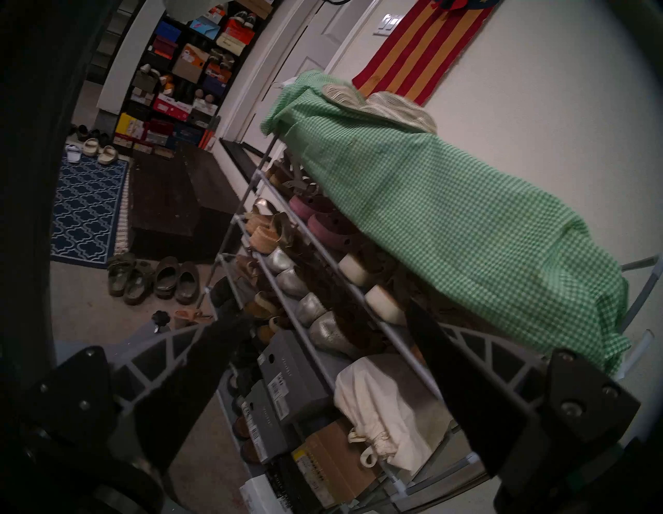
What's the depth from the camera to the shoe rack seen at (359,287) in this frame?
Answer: ~481 mm.
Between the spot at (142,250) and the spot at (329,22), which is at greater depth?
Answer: The spot at (329,22).
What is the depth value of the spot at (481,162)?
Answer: ~337 mm.
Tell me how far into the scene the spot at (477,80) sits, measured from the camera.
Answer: ~644 mm.
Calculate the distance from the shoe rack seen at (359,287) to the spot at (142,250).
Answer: ~1129 mm.
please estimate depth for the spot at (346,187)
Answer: ~443 mm.
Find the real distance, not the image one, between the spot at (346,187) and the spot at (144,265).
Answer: ~1076 mm.
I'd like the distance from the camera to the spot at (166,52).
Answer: ~1464 mm.
